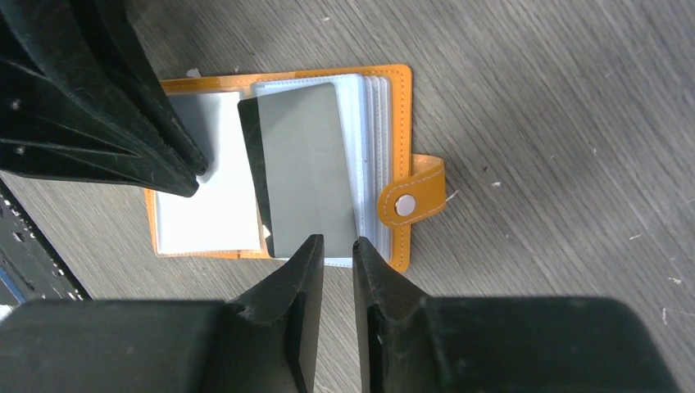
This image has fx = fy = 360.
Tell me how far it is between pixel x=348, y=156 and pixel x=55, y=103.
A: 21.2 cm
B: 67.1 cm
C: 37.7 cm
D: 11.9 cm
D
Tell me how far it is between pixel x=508, y=24 and pixel x=41, y=33.
A: 9.9 cm
B: 16.6 cm
B
Tell me how far it is between pixel x=568, y=80 and pixel x=602, y=155.
A: 7.3 cm
B: 3.5 cm
B
